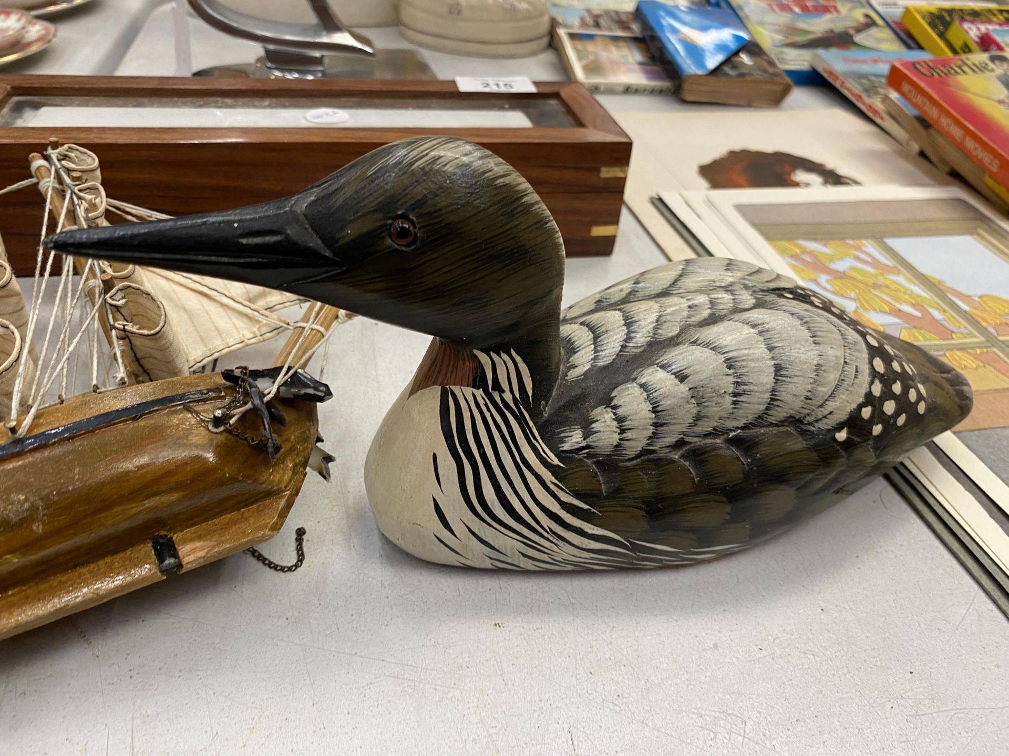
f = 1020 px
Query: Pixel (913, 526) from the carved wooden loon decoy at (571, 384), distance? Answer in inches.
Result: About 7.3 in apart.
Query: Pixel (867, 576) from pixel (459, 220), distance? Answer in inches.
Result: About 9.5 in apart.
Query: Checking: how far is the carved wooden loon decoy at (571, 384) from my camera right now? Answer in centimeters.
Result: About 36.2 cm.
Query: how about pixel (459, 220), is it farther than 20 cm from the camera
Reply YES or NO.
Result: YES
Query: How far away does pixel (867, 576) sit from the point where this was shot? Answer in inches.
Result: It's 16.5 in away.
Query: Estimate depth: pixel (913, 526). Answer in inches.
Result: Around 17.5 in.
